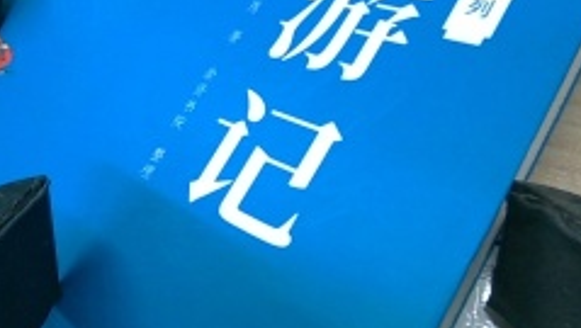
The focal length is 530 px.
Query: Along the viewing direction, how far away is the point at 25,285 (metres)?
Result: 0.071 m
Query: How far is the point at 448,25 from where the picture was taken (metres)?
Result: 0.084 m
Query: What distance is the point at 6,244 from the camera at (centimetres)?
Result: 6.5 cm
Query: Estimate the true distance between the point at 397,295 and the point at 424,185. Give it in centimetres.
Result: 1.5 cm
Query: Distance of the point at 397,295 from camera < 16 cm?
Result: yes
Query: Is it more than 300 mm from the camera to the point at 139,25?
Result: no
